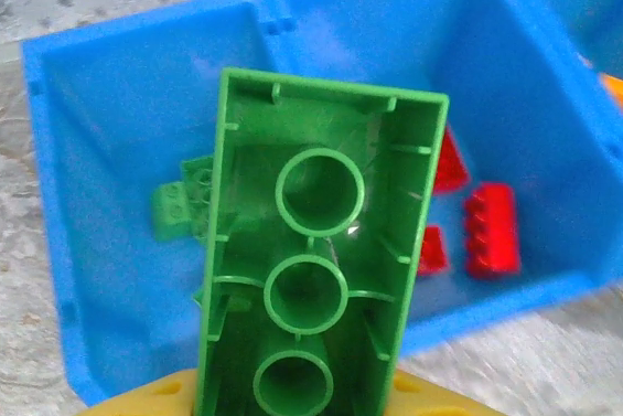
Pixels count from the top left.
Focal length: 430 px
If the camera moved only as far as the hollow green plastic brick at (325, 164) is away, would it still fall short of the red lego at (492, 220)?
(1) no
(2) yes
(2)

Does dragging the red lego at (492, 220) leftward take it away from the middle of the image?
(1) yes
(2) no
(2)

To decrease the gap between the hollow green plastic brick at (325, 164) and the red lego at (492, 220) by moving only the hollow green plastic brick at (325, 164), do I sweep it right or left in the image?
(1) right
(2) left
(1)

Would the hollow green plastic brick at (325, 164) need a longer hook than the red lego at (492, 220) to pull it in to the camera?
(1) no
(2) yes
(1)

